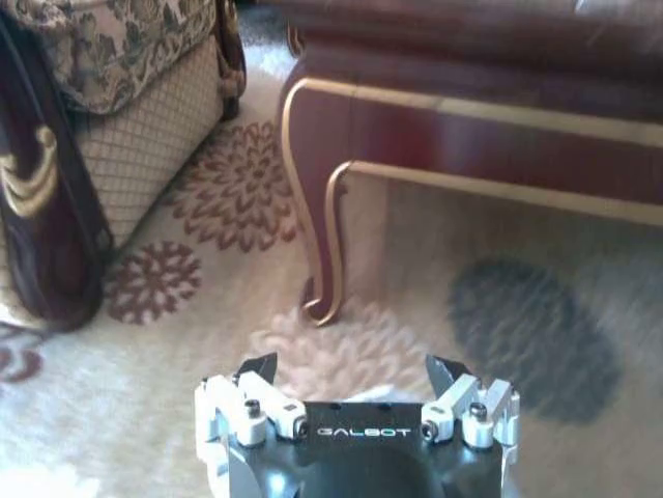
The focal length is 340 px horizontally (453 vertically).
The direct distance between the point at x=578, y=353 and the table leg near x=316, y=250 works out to 23.9 inches.
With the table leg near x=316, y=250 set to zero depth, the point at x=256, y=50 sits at 43.4 inches.
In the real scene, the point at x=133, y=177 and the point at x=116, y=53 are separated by 9.1 inches, point to point.
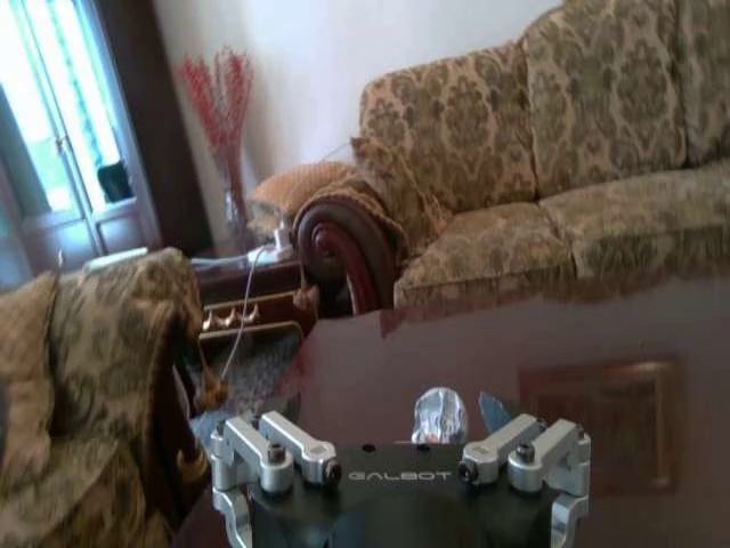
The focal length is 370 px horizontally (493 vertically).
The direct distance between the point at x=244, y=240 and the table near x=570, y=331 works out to 67.1 inches.
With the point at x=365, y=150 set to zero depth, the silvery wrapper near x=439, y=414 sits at -35.0 inches.
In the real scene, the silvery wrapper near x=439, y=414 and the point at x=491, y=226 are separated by 40.0 inches, point to point.
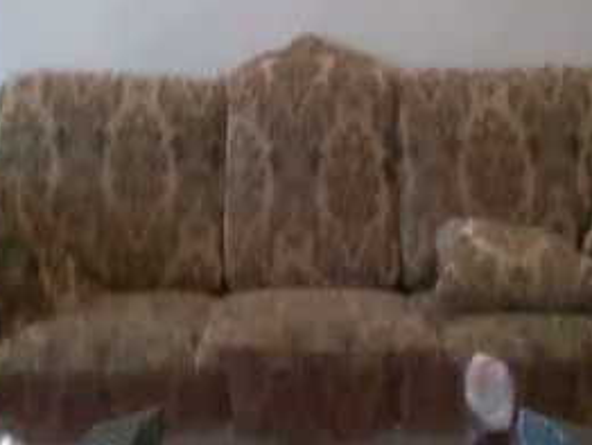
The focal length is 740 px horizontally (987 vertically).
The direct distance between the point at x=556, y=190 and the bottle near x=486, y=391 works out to 54.4 inches.
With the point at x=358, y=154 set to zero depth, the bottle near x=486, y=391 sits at -50.8 inches.
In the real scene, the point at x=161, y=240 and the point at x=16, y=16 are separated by 34.1 inches, point to point.
